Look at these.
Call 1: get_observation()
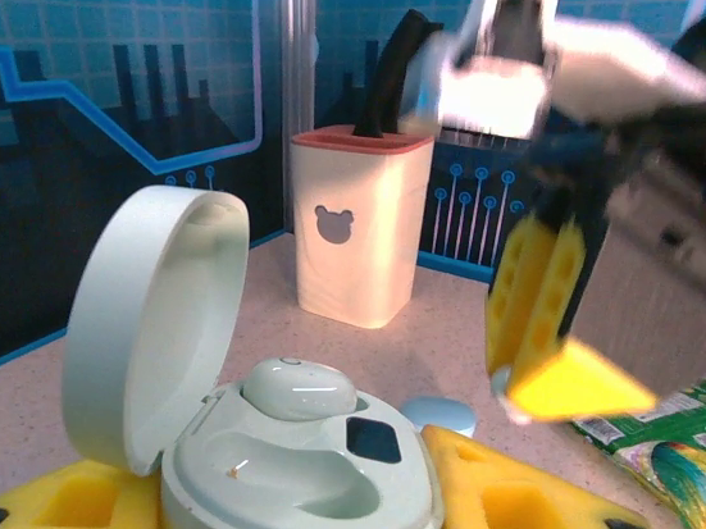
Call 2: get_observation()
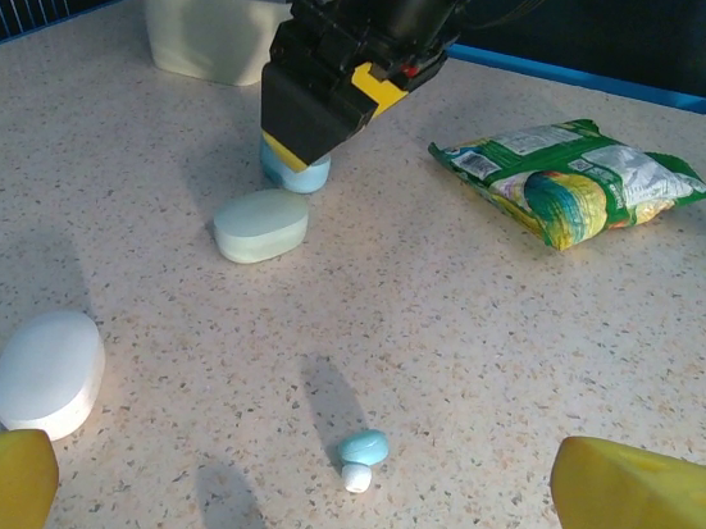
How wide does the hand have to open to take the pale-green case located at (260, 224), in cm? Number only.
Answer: 5.7
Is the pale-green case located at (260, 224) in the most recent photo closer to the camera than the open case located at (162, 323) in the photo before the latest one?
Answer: No
